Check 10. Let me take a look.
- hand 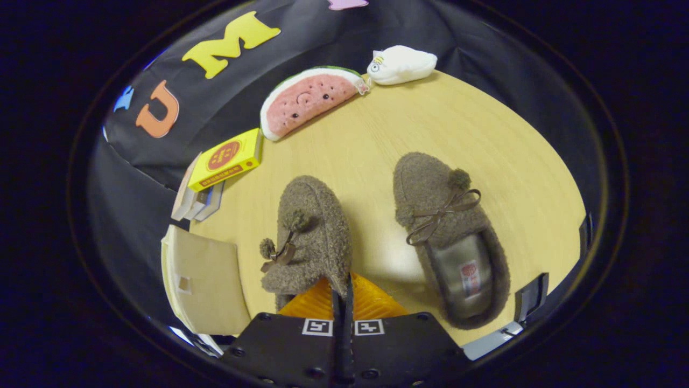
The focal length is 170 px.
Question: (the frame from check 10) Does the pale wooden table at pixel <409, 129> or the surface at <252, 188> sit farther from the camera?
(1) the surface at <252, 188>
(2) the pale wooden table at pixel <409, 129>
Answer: 1

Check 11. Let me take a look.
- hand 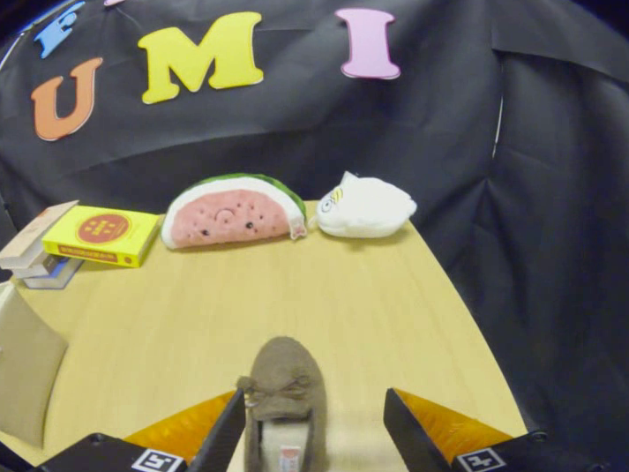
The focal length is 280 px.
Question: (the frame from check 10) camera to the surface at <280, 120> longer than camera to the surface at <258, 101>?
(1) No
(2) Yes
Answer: 1

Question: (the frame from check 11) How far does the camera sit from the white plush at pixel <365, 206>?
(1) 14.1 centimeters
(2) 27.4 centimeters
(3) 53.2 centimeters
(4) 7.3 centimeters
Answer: 3

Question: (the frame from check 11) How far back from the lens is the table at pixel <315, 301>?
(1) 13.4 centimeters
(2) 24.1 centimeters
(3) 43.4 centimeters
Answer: 3

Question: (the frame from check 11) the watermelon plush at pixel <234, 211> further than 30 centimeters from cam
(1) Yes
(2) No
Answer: 1

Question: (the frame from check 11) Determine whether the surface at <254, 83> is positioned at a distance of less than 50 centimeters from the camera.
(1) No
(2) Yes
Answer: 1

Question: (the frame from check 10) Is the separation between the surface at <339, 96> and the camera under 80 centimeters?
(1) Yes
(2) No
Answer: 1

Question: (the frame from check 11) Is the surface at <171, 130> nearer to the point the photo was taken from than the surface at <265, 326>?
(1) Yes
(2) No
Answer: 2

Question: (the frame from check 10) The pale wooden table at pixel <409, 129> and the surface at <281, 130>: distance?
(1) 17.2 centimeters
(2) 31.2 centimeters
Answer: 2

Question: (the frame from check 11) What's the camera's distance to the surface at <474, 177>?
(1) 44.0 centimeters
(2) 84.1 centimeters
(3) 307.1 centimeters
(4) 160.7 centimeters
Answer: 2

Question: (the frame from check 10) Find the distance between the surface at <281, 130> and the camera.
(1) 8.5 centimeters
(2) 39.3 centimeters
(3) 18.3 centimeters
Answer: 2

